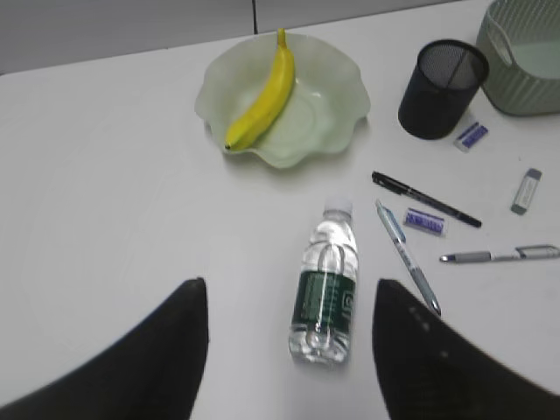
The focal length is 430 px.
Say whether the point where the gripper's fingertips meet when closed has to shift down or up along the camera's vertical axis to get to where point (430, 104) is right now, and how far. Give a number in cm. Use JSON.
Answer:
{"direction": "up", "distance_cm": 13.8}

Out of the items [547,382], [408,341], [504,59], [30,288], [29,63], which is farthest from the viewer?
[29,63]

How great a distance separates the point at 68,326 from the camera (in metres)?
0.466

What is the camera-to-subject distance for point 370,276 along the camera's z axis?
48.7 cm

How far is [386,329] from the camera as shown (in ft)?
0.348

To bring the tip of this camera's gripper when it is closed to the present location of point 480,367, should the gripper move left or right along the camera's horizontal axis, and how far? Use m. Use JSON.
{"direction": "right", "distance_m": 0.033}

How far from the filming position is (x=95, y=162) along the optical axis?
1.844 feet

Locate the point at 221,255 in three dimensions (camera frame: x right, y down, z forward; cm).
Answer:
(-6.8, 7.2, 50.1)

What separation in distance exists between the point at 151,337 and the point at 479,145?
565mm

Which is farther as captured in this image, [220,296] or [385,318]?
[220,296]

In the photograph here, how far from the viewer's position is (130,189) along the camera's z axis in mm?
543

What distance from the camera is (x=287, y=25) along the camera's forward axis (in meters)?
0.669

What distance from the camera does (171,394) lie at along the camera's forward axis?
3.48 inches

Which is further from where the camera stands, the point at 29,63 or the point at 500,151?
the point at 29,63

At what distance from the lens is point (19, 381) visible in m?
0.441

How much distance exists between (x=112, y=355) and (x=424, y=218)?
47.2 cm

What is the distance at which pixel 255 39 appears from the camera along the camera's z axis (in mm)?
583

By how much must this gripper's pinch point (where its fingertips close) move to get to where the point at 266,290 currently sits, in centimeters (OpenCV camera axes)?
(-1.8, 7.6, 36.1)

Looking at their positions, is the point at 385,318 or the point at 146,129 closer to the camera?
the point at 385,318

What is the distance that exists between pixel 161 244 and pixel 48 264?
128mm

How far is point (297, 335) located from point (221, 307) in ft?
0.329

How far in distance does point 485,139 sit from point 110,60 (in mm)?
540

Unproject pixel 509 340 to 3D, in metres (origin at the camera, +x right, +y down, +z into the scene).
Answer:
(0.239, 0.153, 0.454)

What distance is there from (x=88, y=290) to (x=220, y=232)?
0.158 metres

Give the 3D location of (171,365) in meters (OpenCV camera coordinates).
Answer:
(-0.022, 0.035, 0.088)

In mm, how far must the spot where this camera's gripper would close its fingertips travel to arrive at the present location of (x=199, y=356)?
27

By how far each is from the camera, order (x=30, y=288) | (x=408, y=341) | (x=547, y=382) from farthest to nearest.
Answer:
(x=30, y=288) → (x=547, y=382) → (x=408, y=341)
